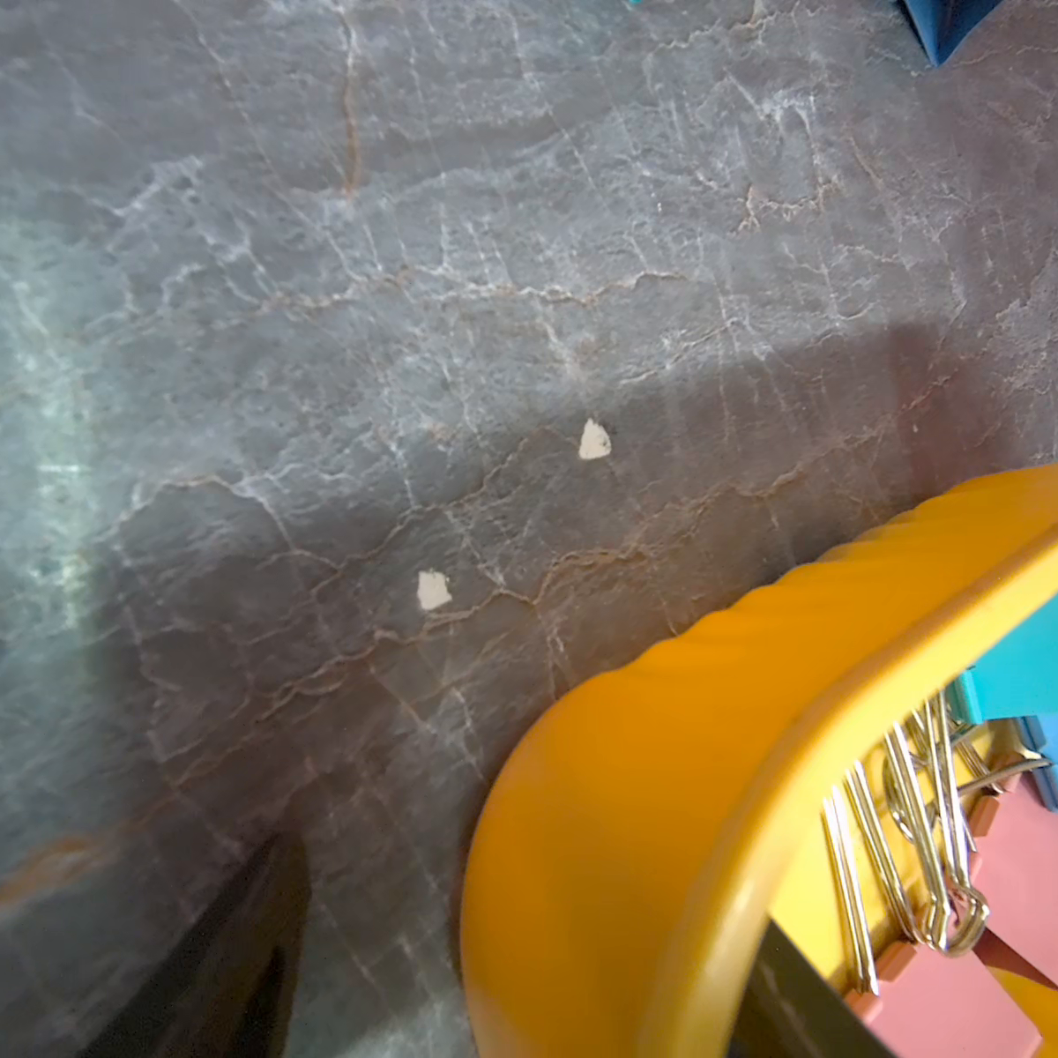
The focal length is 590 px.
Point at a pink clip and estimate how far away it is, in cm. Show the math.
Position in the image: (1043, 861)
Edge pixels: (997, 967), (1050, 811)
Apparent size = sqrt((1050 - 997)^2 + (967 - 811)^2) = 165 px
Physical size: about 4.4 cm
Distance = focal length * physical size / apparent size = 590 * 4.4 / 165 = 15.7 cm
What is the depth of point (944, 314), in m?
0.198
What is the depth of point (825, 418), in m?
0.167
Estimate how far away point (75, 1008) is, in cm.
8.5
